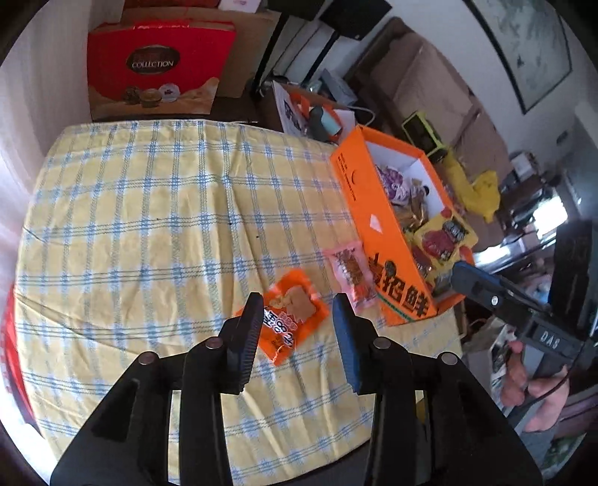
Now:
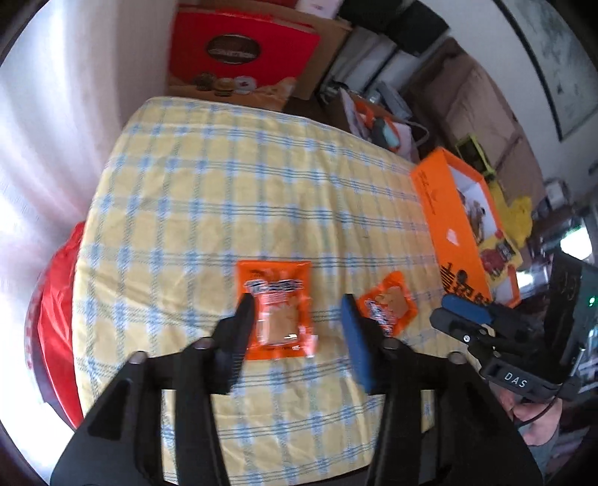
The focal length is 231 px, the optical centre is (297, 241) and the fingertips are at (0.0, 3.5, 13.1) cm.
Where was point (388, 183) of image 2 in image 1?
[297, 173]
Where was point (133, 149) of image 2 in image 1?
[47, 183]
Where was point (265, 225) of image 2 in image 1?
[148, 238]
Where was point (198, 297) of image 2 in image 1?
[92, 313]
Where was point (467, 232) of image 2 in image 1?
[390, 217]
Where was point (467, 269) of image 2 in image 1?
[395, 258]
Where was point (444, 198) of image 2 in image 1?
[362, 180]
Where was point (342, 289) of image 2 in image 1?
[227, 296]
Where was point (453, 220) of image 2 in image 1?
[373, 205]
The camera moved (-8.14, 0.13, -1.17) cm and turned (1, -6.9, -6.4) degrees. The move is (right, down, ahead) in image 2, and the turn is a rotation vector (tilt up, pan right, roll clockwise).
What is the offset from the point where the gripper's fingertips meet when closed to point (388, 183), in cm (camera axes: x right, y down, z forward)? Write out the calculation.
Match in image 1: (297, 173)
Lens distortion: too large to triangulate
Depth: about 29.2 cm
Right of the camera: about 12.6 cm
Down from the camera: about -7.9 cm
Offset = (right, down, depth) - fingertips = (12.6, -7.9, 29.2) - (0.0, 3.5, 13.1) = (12.6, -11.4, 16.1) cm
If I closed now, would that point be between the fingertips? no
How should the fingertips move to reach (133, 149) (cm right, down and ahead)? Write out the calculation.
Match in image 1: (47, 183)
Lens distortion: too large to triangulate
Depth: about 17.4 cm
Right of the camera: about -16.3 cm
Down from the camera: about -9.1 cm
Offset = (right, down, depth) - fingertips = (-16.3, -9.1, 17.4) - (0.0, 3.5, 13.1) = (-16.3, -12.6, 4.3) cm
If I closed now, would that point be between the fingertips? no
